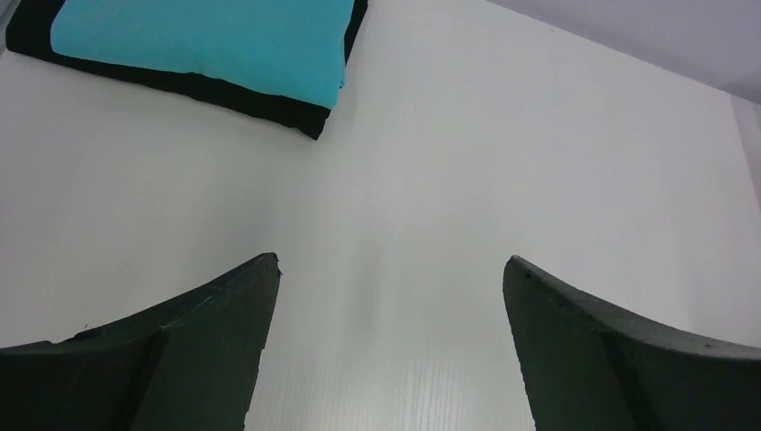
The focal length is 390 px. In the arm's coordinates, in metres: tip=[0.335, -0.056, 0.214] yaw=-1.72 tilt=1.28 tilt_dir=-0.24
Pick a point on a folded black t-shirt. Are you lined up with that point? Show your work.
Folded black t-shirt: pixel (269, 101)
Going straight down, the gripper lands at: (319, 324)
Gap right in the picture ≈ -0.062 m
Gap up in the picture ≈ 0.188 m
Picture right, in the arm's axes = (cos(yaw), sin(yaw)) = (cos(-1.72), sin(-1.72)) = (-0.149, -0.989)
Picture up, in the arm's axes = (-sin(yaw), cos(yaw)) = (0.989, -0.149)
Move = gap right * picture right + gap up * picture up = -0.062 * (-0.149, -0.989) + 0.188 * (0.989, -0.149) = (0.195, 0.033) m
Target = tip + move = (0.335, -0.056) + (0.195, 0.033) = (0.530, -0.023) m
Distance to move = sqrt(0.195^2 + 0.033^2) = 0.198 m
Lined up (within 0.02 m)? 0.198 >= 0.02, so no
